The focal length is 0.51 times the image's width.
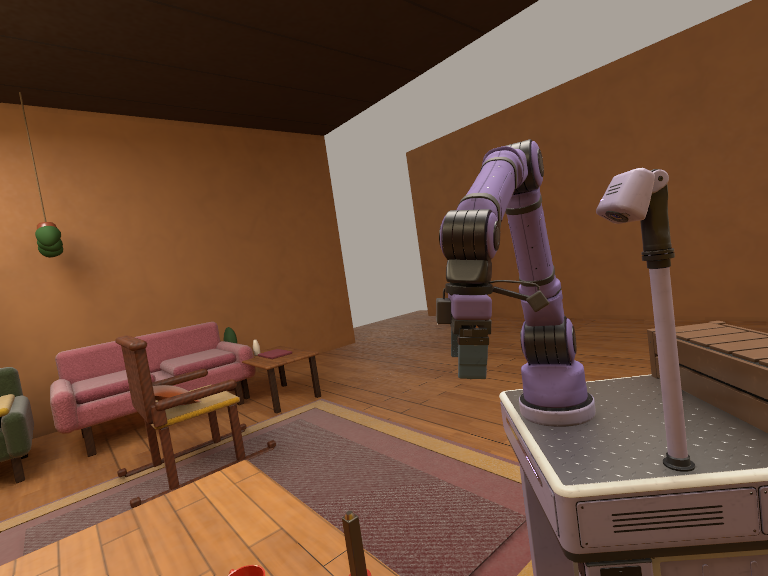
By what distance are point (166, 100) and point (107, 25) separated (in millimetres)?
1563

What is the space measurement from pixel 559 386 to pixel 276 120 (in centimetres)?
627.3

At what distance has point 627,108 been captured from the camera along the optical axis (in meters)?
5.790

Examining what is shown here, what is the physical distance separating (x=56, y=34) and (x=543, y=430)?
15.998ft

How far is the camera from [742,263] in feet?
16.733

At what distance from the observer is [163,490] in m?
2.857

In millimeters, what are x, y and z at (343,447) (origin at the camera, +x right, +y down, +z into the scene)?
(-314, 1235, 3123)

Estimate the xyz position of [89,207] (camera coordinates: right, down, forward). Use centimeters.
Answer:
(-365.9, -100.0, 501.2)

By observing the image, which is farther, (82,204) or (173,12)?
(82,204)

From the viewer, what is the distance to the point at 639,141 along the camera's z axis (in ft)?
18.833

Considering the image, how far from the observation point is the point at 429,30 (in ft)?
14.219

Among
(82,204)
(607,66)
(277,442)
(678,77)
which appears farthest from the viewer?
(607,66)

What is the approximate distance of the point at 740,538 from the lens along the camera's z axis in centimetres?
73.7

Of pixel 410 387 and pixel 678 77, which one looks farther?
pixel 678 77

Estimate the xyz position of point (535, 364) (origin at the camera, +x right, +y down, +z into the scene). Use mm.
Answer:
(408, 206, 1087)

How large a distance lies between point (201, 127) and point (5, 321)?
3.433m

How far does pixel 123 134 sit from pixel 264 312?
3.048m

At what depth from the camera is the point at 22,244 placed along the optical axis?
460.0 centimetres

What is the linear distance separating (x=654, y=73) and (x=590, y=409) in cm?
634.9

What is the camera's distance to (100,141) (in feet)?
16.775

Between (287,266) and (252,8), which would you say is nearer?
(252,8)

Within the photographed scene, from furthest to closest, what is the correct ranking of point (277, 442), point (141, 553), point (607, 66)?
point (607, 66), point (277, 442), point (141, 553)

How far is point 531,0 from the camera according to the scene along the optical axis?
405.9 centimetres
